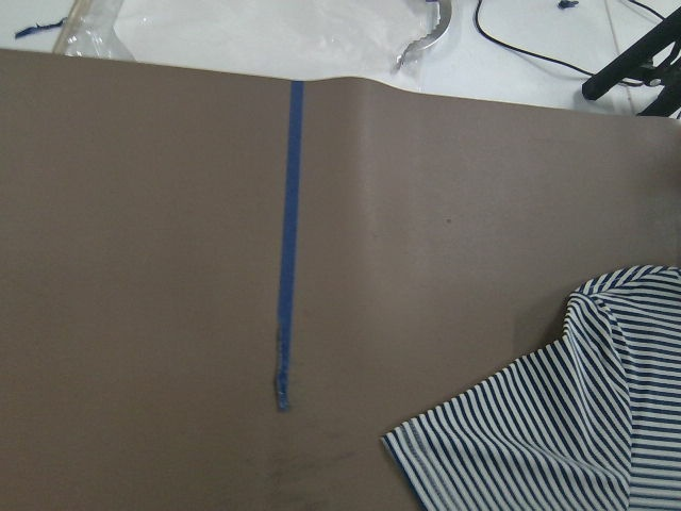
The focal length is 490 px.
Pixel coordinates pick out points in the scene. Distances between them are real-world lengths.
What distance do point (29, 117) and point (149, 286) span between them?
0.145 m

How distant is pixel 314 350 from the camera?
0.971 feet

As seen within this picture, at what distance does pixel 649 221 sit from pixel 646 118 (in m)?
0.099

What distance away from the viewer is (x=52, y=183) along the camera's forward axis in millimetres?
310

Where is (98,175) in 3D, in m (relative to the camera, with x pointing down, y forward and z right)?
(-0.053, 0.317, -0.155)

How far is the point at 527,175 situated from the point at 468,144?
49mm

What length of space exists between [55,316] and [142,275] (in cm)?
5.1

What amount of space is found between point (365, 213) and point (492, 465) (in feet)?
0.569

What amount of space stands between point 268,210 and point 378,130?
0.104 meters

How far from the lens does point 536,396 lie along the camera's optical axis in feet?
1.004

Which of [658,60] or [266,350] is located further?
[658,60]

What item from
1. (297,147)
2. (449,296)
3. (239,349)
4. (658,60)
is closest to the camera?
(239,349)

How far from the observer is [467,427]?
0.960 feet

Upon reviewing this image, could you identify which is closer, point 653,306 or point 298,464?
point 298,464

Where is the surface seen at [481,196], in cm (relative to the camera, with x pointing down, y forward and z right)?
(-4.5, 35.6, 10.1)

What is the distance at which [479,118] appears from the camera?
1.256 feet

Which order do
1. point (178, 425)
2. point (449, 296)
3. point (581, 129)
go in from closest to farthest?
point (178, 425), point (449, 296), point (581, 129)

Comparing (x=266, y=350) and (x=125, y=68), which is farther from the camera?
(x=125, y=68)

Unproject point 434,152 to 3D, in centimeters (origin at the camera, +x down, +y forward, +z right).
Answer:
(-7.8, 36.4, 6.9)

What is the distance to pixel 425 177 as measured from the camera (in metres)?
0.355

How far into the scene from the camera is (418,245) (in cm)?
33.3

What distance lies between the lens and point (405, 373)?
300 millimetres

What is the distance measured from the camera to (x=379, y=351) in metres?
0.302
